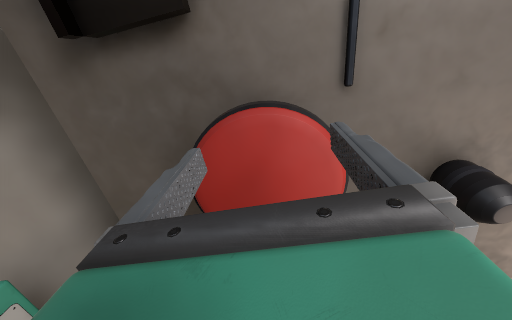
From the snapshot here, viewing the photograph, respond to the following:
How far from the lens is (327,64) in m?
0.300

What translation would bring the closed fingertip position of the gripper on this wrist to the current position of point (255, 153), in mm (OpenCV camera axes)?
(-8, 2, 63)

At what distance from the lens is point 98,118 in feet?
1.154

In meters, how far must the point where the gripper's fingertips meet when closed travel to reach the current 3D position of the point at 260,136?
0.056

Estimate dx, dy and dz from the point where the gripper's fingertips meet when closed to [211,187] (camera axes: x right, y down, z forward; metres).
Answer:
(-0.064, 0.045, 0.087)

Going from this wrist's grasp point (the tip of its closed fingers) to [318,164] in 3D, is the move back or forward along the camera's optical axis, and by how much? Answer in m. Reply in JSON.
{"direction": "forward", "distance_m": 0.065}

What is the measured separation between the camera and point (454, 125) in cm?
32.7

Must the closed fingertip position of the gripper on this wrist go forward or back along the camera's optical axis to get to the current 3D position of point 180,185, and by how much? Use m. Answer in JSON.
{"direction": "back", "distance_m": 0.043}

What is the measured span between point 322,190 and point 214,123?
0.154 meters

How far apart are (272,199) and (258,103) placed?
121mm

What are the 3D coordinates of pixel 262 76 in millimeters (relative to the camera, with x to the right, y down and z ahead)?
(9, -121, 311)

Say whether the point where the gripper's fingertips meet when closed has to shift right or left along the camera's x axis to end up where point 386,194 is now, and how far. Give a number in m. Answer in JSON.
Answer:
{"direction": "right", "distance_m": 0.034}

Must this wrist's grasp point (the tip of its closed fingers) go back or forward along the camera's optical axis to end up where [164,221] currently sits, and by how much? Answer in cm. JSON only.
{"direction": "back", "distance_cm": 10.5}

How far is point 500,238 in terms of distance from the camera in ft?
1.368

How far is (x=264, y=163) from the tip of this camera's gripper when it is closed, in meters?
0.070

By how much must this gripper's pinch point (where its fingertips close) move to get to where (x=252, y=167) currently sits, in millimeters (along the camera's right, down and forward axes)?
(-12, 19, 72)

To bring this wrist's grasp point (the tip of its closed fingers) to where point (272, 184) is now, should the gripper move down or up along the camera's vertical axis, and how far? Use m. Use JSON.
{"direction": "down", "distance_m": 0.040}

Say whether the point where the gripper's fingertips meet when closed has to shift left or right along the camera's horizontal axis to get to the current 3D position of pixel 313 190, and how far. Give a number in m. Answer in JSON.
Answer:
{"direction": "right", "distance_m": 0.064}

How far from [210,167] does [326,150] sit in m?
0.138

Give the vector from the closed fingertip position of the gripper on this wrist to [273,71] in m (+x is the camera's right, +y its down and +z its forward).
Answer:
(0.018, -0.117, 0.122)
